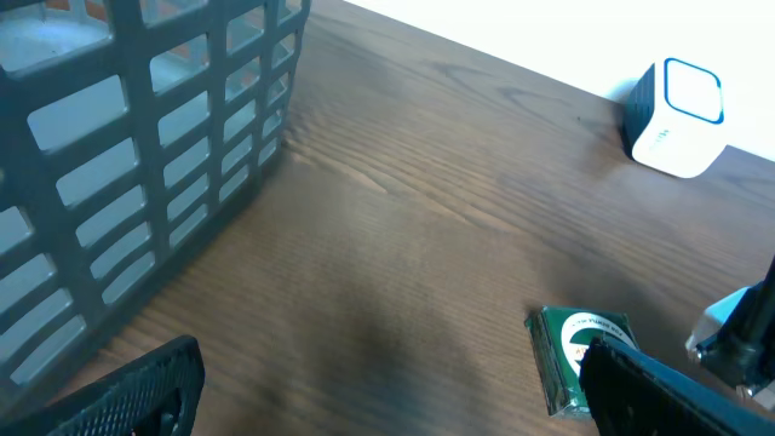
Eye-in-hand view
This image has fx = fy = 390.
Query: Would moving the gripper 0.18 m in its pointing direction leave it still before the green box @ x=563, y=327? Format: JSON
Result: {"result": false}
Query: Could you tell me how far to the left or right the green box @ x=563, y=327 is from the fingers? (Unit: m) Format: JSON Count left as positive.
Result: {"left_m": -0.109}
